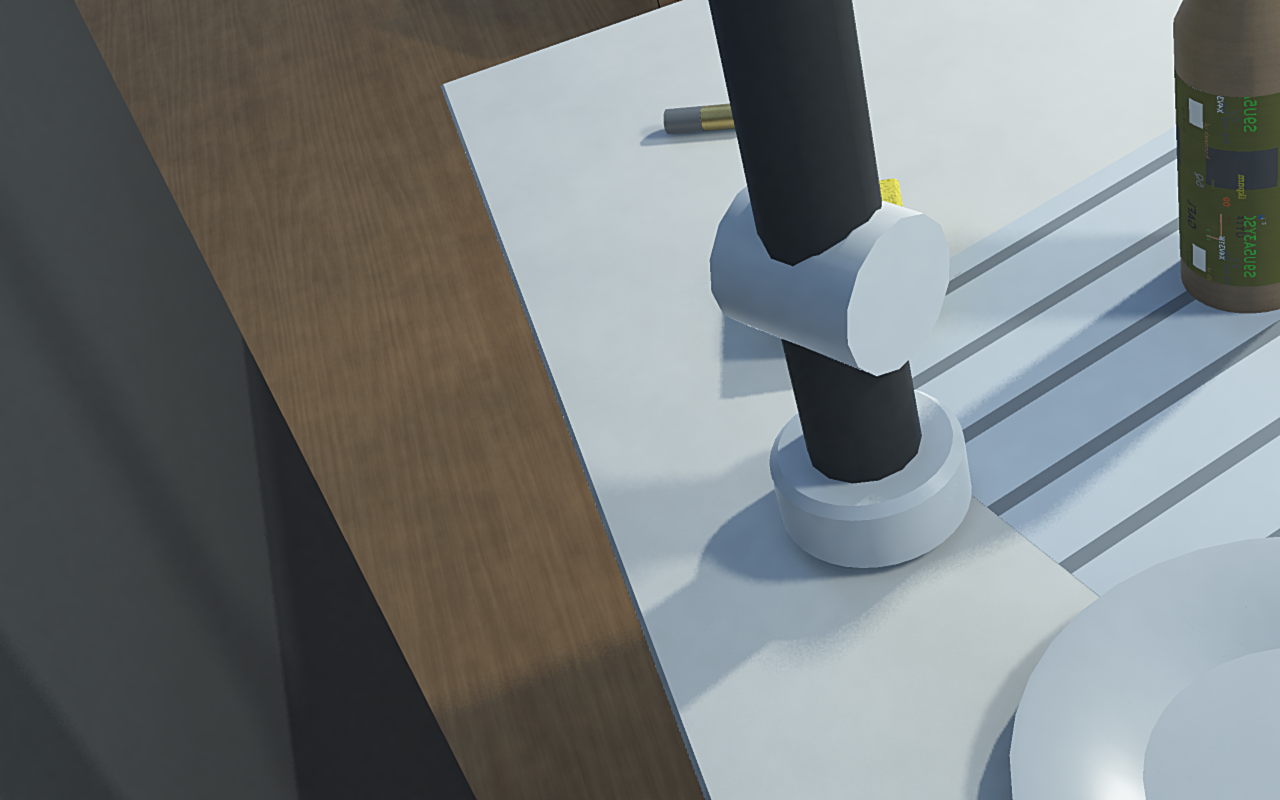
Which lies at a shorter distance from the camera: the battery at <698, 119> or the spot at pixel <1151, 678>?
Answer:
The spot at pixel <1151, 678>.
How far away does the spot at pixel <641, 717> sit from the point where this was shot? Measure in meters.
Answer:
1.53 metres.
Would the spot at pixel <731, 164> be more than 2.1 metres from the camera in this shot?
Answer:
No.
What is the true 3D distance from the battery at <698, 119> to the spot at pixel <731, 164>? Measure in meters.
Answer:
0.04 metres.
Range to the spot at pixel <1047, 670>? Measure in meters.
Answer:
0.58 metres.
